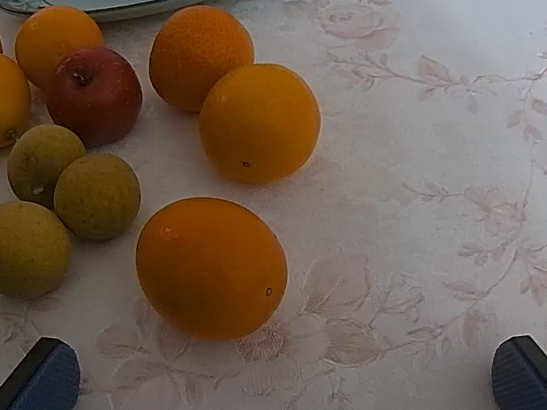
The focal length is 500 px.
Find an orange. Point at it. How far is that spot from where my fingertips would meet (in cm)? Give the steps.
Where the fingertips would meet: pixel (288, 337), depth ≈ 12.9 cm
Orange: pixel (211, 263), depth ≈ 10.2 cm
Forward = object depth - fingertip depth = 10.2 - 12.9 = -2.7 cm
Right of the fingertips ≈ -1.6 cm
Down from the fingertips ≈ -2.3 cm
Total distance = sqrt(forward^2 + right^2 + down^2) = sqrt((-2.7)^2 + (-1.6)^2 + (-2.3)^2) = 3.9 cm
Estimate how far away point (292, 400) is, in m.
0.109
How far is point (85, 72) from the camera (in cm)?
14.0
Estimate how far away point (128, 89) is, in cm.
14.6
